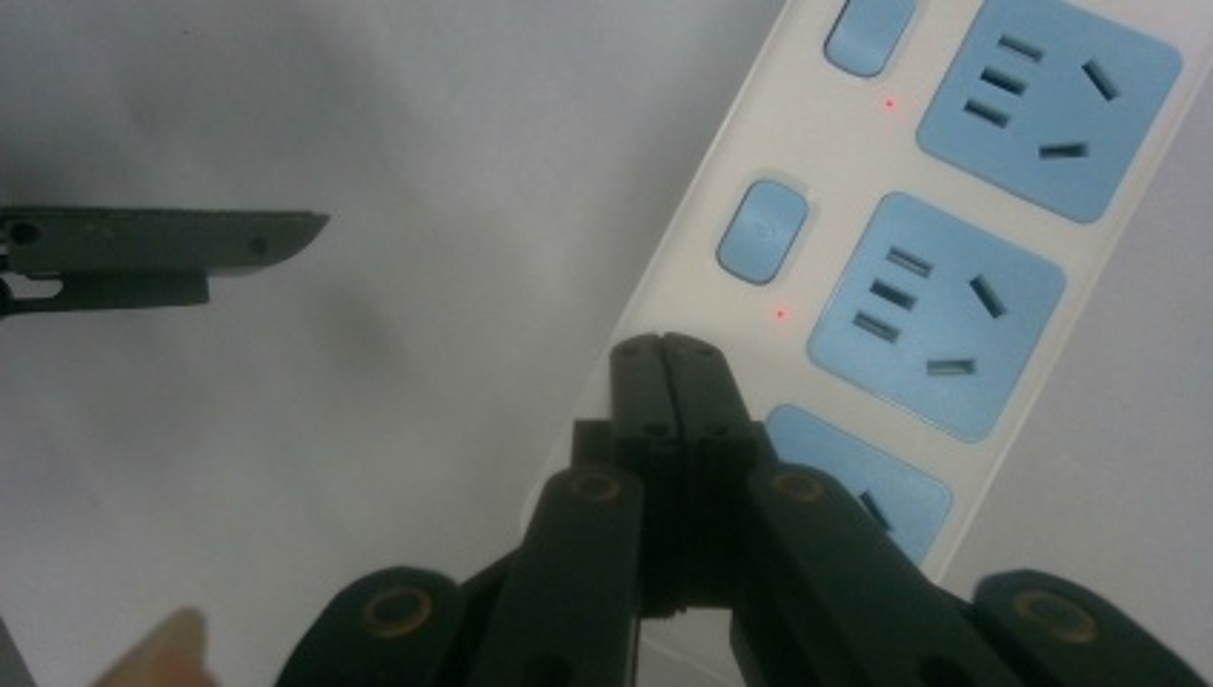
Q1. After a vertical flip (top swapped with bottom), which half of the image would the power strip be in, right or left?
A1. right

Q2. Suppose the power strip gets nudged to the left in the picture; would it end up more centred?
A2. yes

